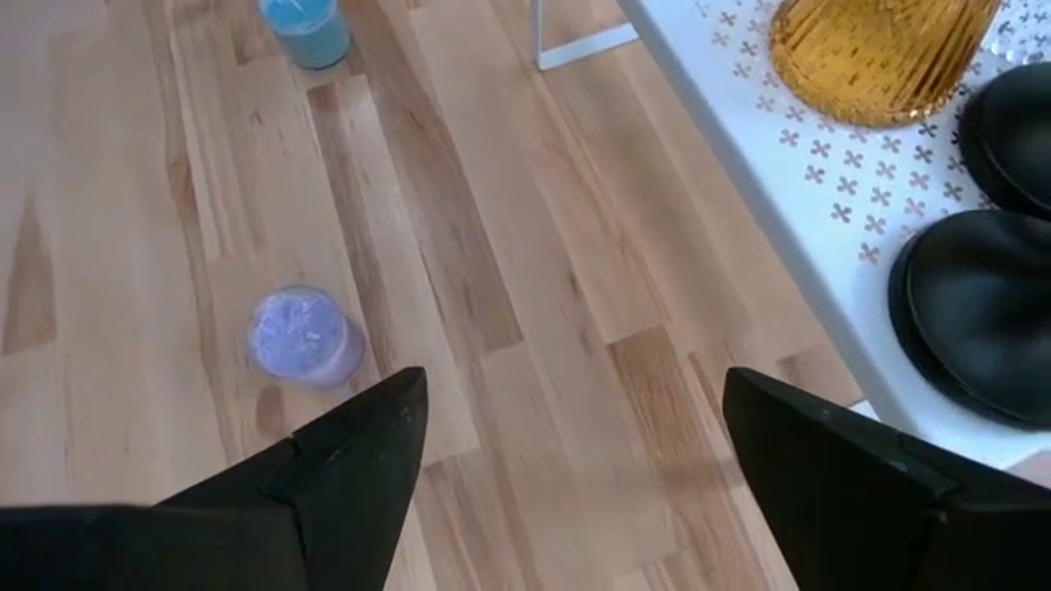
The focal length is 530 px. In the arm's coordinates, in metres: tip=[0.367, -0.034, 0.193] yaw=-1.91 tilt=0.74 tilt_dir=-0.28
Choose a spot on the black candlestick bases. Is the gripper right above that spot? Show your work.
Black candlestick bases: at (986, 306)
Going straight down, the gripper lands at: (576, 465)
Error right in the picture ≈ 0.118 m
Error up in the picture ≈ 0.032 m
Picture right, in the arm's axes = (cos(yaw), sin(yaw)) = (cos(-1.91), sin(-1.91)) = (-0.333, -0.943)
Picture up, in the arm's axes = (-sin(yaw), cos(yaw)) = (0.943, -0.333)
Move = error right * picture right + error up * picture up = 0.118 * (-0.333, -0.943) + 0.032 * (0.943, -0.333) = (-0.009, -0.122) m
Target = tip + move = (0.367, -0.034) + (-0.009, -0.122) = (0.358, -0.156) m
Distance to move = sqrt((-0.009)^2 + (-0.122)^2) = 0.122 m
Lined up (within 0.02 m)? 0.122 >= 0.02, so no
